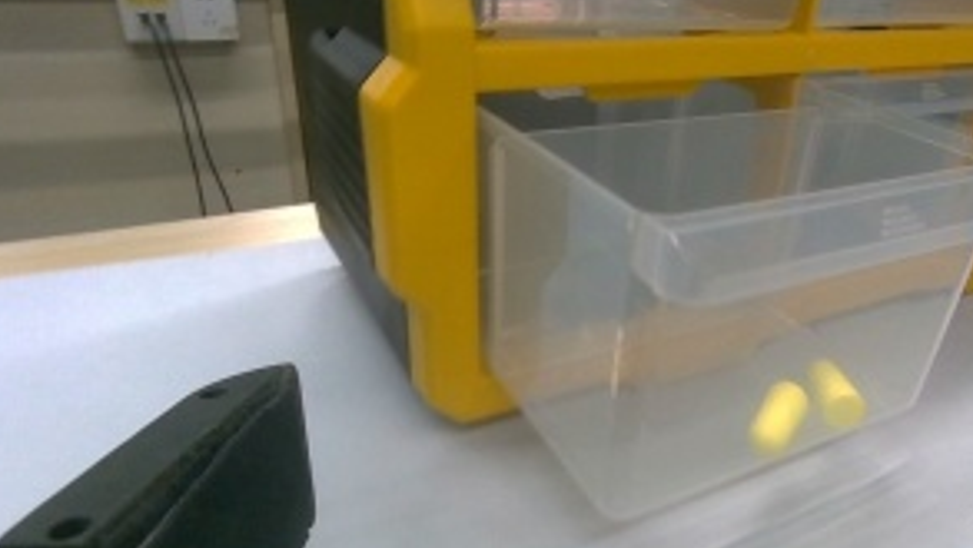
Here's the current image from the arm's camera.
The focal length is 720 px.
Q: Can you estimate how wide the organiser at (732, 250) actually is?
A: 128 millimetres.
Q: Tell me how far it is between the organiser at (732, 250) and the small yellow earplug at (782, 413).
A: 65 millimetres.
